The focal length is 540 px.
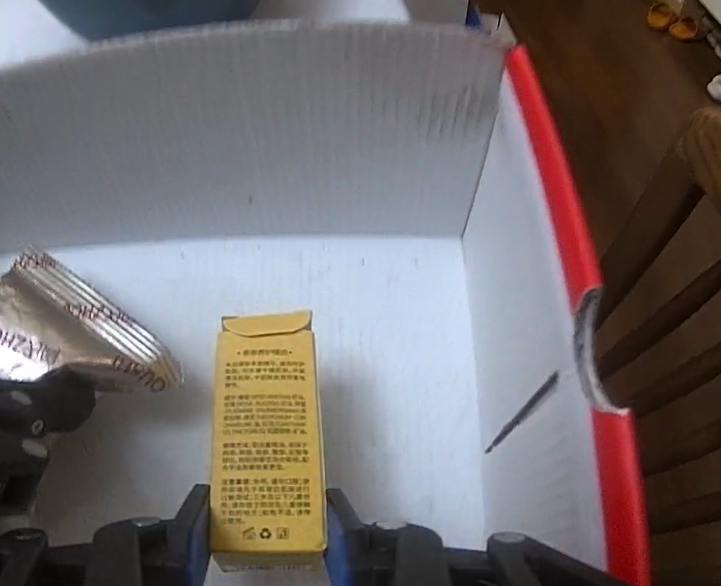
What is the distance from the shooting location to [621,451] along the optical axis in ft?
0.31

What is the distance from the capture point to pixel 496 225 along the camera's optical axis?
0.18 m

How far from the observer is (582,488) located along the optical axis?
10.6cm

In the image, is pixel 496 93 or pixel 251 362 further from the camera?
pixel 496 93

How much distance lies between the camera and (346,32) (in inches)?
6.08

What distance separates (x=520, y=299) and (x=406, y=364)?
6.4cm

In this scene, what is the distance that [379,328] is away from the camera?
21.5cm

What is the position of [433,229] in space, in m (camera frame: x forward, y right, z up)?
(0.232, 0.031, 0.027)

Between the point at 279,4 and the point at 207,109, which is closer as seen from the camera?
the point at 207,109

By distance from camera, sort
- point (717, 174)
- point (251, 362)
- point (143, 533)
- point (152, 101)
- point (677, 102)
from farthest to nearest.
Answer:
point (677, 102) → point (717, 174) → point (152, 101) → point (251, 362) → point (143, 533)

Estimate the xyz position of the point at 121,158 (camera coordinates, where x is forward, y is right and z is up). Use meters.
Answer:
(0.190, -0.088, 0.054)

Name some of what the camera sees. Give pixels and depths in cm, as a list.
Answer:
- white box (165, 163): 19.5 cm
- yellow carton (268, 428): 12.5 cm

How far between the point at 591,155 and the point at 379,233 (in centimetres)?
121.7

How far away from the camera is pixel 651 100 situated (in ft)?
4.66

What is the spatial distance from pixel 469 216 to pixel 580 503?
0.456 ft

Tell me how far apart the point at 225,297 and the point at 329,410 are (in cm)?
6.4

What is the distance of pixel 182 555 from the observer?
3.26 inches

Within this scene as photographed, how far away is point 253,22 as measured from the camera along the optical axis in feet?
1.08
